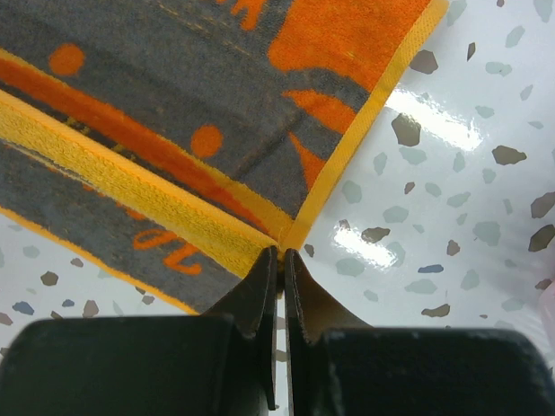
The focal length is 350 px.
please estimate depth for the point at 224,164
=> That's 22.1 cm.
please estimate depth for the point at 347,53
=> That's 19.7 cm.
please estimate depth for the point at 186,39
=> That's 20.4 cm.
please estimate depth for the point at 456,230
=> That's 22.5 cm.
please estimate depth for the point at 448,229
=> That's 22.5 cm.
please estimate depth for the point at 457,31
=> That's 19.1 cm.
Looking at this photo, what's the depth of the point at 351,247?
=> 23.8 cm.
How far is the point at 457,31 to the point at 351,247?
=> About 14.0 cm.
